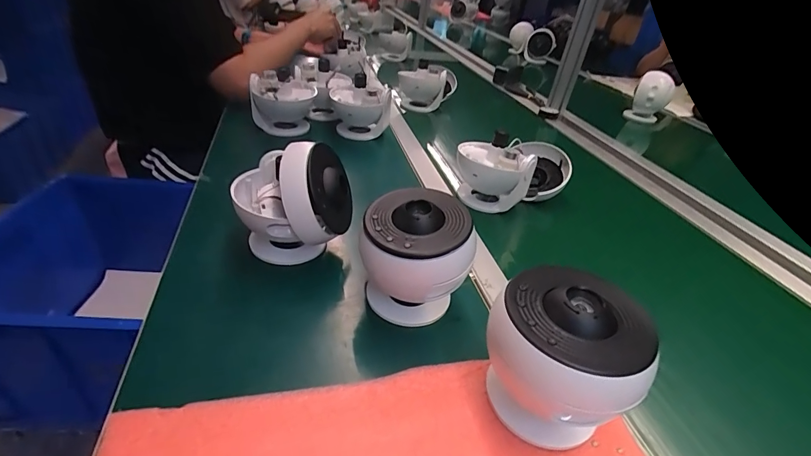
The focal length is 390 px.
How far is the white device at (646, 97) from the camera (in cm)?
113.4
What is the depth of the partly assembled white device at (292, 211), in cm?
46.2
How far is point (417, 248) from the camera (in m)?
0.35
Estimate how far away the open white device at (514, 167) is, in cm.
64.1
